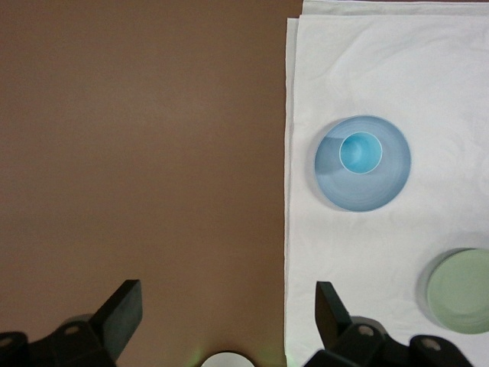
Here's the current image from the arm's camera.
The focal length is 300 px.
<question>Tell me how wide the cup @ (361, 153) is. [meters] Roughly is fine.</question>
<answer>0.08 m.</answer>
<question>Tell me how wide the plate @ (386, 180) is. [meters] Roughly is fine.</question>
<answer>0.20 m.</answer>
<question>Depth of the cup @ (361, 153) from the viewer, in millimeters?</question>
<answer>609 mm.</answer>
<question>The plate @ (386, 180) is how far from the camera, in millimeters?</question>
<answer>617 mm.</answer>
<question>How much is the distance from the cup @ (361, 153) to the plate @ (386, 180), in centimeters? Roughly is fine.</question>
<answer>8 cm.</answer>
